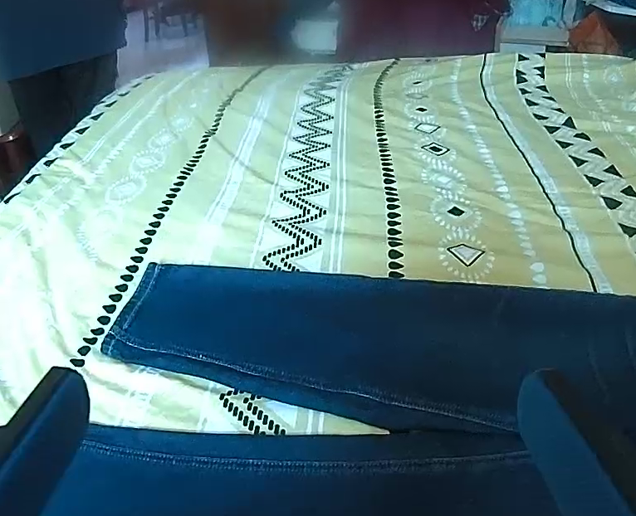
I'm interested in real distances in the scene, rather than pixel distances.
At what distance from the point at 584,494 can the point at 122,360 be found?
0.50 meters

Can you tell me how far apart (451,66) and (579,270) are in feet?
2.69

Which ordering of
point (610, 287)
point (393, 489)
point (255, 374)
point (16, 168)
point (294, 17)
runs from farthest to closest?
point (294, 17) > point (16, 168) > point (610, 287) > point (255, 374) > point (393, 489)

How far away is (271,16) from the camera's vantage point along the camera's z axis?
189.6 centimetres

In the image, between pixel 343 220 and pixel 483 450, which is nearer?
pixel 483 450

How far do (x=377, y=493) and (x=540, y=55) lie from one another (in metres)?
1.33

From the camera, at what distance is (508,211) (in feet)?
2.35

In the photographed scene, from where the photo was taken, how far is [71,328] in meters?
0.54

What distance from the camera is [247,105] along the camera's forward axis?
3.477 ft

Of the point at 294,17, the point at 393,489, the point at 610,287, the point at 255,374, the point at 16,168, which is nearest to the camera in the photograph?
the point at 393,489

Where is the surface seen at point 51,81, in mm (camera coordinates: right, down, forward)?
(-744, -491, 1223)

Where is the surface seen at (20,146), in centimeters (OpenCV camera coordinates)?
(-95.8, -35.5, 141.3)

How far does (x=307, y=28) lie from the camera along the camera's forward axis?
1.67 m

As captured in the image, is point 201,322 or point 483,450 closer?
point 483,450

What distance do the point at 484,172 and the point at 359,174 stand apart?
0.693ft

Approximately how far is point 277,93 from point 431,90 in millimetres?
360

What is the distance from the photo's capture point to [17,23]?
1094 mm

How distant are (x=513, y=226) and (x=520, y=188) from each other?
0.362ft

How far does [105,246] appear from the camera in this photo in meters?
0.67

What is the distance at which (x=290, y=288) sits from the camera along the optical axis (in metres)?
0.59

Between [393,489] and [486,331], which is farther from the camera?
[486,331]

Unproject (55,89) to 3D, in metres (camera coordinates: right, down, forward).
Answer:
(-0.737, -0.472, 1.239)

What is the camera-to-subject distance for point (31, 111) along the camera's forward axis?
1.26m
